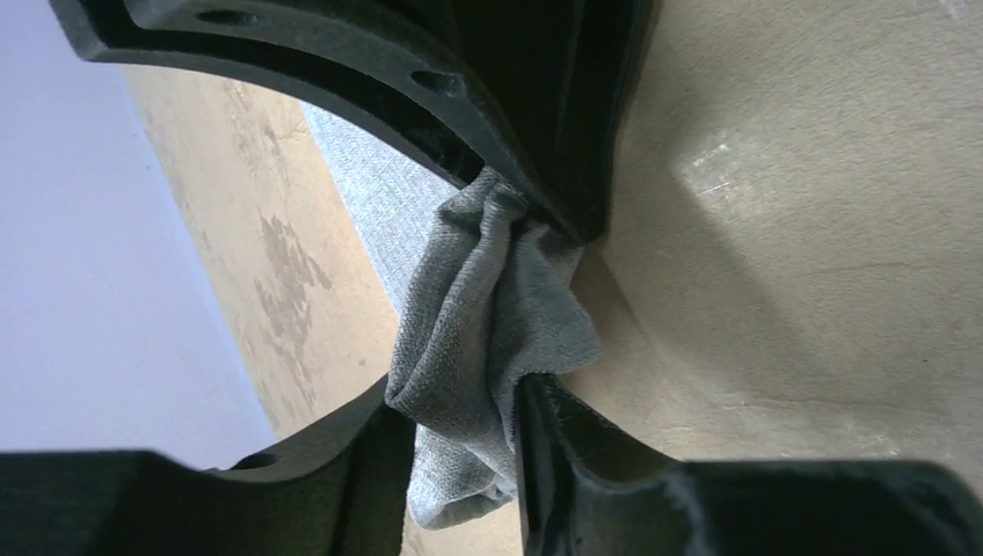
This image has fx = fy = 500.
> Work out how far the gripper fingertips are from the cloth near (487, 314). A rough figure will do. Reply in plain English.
The cloth near (487, 314) sits 0.03 m from the gripper's fingertips.
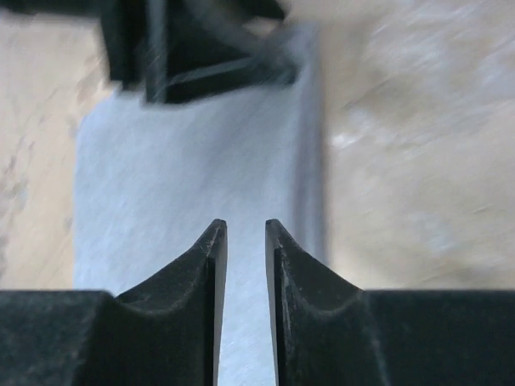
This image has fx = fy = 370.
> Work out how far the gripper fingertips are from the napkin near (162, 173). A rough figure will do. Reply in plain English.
The napkin near (162, 173) sits 0.16 m from the gripper's fingertips.
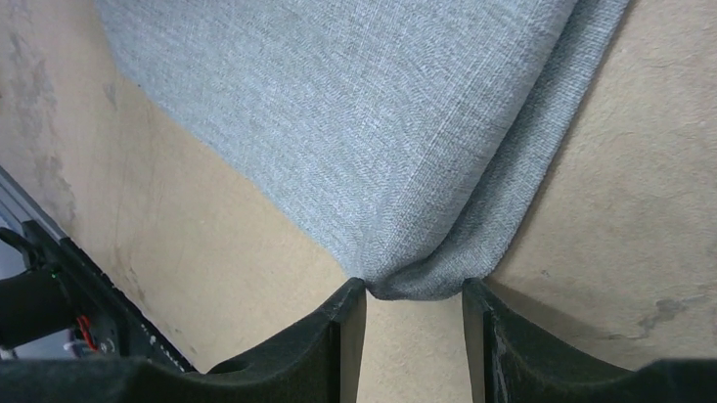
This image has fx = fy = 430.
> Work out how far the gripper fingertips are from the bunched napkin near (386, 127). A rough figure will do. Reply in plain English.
The bunched napkin near (386, 127) sits 0.06 m from the gripper's fingertips.
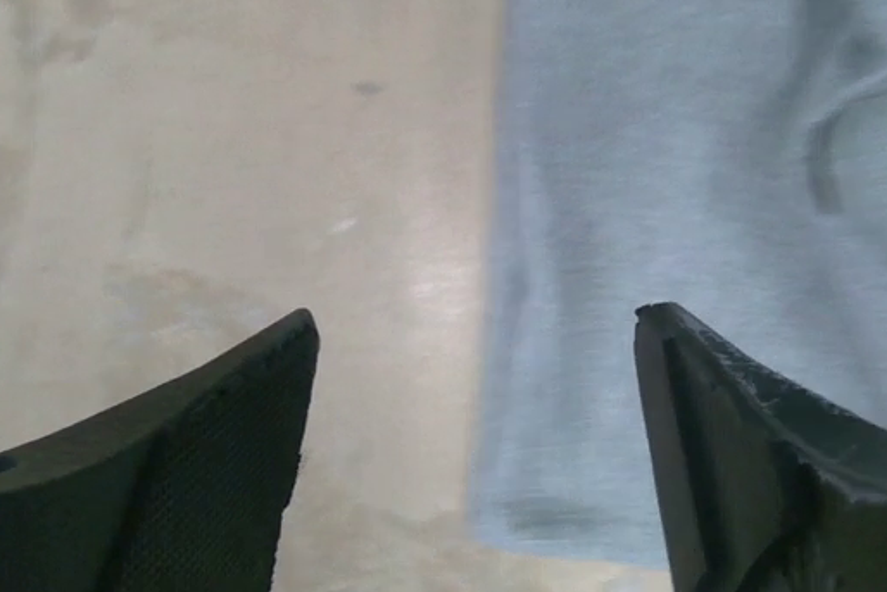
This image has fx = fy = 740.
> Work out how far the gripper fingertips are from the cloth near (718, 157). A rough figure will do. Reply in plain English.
The cloth near (718, 157) sits 0.13 m from the gripper's fingertips.
